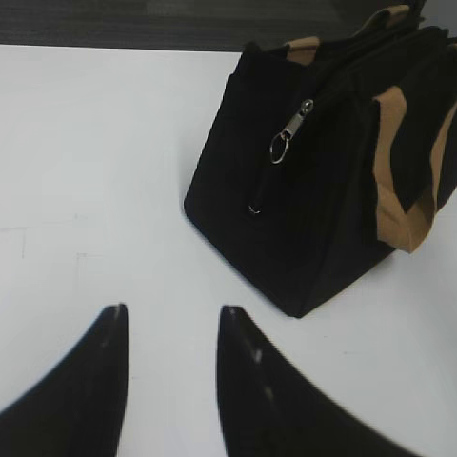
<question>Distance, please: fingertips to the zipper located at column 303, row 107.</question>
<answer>21.3 centimetres</answer>
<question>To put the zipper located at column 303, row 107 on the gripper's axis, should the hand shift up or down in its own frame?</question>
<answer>up</answer>
